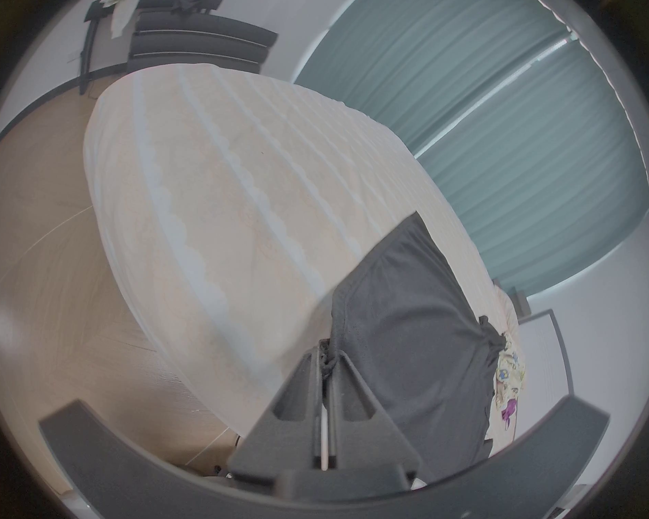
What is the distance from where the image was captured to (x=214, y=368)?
0.288 ft

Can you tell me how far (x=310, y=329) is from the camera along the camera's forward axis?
13.2 centimetres

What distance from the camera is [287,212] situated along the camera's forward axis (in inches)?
6.63

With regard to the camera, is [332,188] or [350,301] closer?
[350,301]

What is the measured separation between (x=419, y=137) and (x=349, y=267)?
1.65m

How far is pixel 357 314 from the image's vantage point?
0.517ft

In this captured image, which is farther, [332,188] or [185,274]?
[332,188]

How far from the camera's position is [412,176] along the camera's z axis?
0.63 m

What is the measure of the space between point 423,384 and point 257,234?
0.24 metres

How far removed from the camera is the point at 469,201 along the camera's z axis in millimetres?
1215

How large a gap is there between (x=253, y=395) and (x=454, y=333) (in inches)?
12.85

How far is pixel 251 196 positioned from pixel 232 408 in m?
0.17

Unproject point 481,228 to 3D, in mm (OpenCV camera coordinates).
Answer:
(1396, -272, 1245)

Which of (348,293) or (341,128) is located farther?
(341,128)

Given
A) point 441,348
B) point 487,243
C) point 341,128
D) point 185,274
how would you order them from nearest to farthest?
point 185,274
point 441,348
point 341,128
point 487,243

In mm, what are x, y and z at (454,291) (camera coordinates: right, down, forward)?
(277, 67, 325)

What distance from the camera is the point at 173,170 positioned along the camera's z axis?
0.11 m

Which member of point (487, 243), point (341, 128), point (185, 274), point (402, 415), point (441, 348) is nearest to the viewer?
point (185, 274)

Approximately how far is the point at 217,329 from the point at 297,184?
0.548 ft

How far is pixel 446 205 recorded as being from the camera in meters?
0.90

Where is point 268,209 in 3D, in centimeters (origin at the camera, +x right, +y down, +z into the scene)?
(-5.1, -4.6, 15.6)

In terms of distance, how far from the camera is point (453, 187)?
1.24 metres

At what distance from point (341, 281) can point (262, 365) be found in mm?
100
